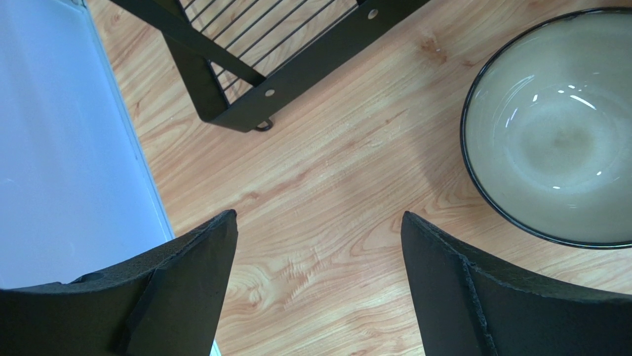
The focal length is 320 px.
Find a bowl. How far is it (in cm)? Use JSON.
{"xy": [547, 115], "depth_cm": 22.0}
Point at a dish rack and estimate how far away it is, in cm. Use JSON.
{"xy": [255, 48], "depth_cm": 32.8}
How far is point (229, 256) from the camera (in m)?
0.135
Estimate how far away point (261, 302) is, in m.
0.318
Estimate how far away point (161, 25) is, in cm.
16.0
